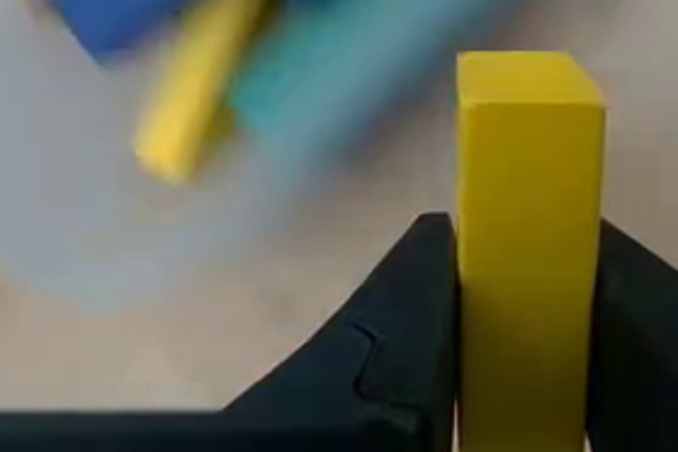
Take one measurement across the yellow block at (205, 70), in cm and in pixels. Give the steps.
True size ≈ 1.5 cm
Endpoints: (171, 56), (230, 80)
Apparent size = √((230 - 171)² + (80 - 56)²) = 64 px
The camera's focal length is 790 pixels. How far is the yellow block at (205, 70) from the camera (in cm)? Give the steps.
Depth = focal length · true size / apparent size = 790 · 1.5 / 64 = 18.5 cm
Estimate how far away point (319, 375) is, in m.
0.064
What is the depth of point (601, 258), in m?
0.090
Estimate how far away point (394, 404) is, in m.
0.060
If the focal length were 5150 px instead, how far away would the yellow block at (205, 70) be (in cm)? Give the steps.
Depth = focal length · true size / apparent size = 5150 · 1.5 / 64 = 120.7 cm
